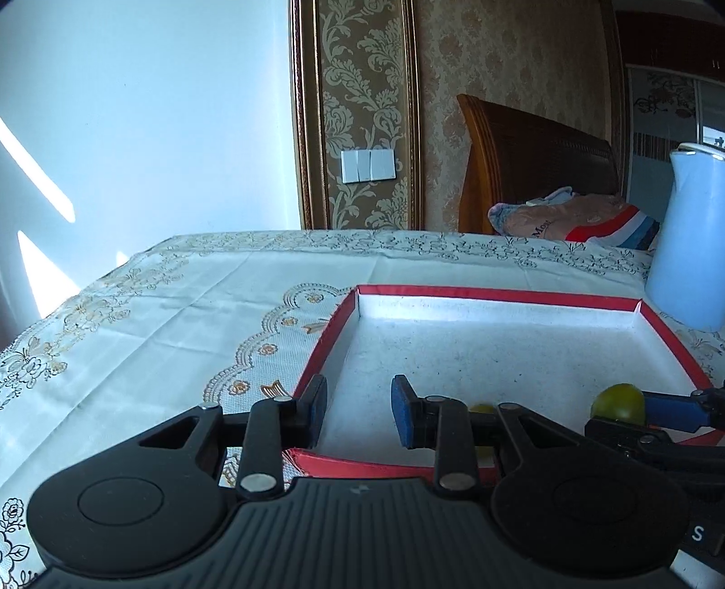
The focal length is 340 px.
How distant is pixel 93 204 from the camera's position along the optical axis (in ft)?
2.06

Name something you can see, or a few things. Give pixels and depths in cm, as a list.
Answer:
- wooden headboard [534,168]: 124.0 cm
- patterned tablecloth [159,308]: 37.5 cm

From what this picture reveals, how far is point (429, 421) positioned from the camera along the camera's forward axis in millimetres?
101

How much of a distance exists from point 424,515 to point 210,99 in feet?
2.99

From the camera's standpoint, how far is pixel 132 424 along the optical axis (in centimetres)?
20.9

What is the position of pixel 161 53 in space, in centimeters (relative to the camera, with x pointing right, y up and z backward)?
(-49.0, 61.6, -56.4)

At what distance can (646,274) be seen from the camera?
0.42m

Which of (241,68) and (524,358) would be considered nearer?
(524,358)

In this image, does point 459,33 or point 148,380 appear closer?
point 148,380

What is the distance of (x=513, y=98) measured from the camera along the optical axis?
47.47 inches

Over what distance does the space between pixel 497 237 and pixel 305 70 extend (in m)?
0.62

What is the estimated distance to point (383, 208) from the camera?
39.35 inches

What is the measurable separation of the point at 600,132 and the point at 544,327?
8.359ft

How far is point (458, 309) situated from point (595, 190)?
2048 millimetres

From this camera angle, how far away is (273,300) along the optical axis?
0.38 m

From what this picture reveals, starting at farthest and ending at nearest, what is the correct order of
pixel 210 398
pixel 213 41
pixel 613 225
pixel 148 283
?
pixel 613 225 → pixel 213 41 → pixel 148 283 → pixel 210 398

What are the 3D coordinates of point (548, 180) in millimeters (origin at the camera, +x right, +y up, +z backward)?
(881, 563, -1326)

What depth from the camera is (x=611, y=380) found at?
0.738 feet
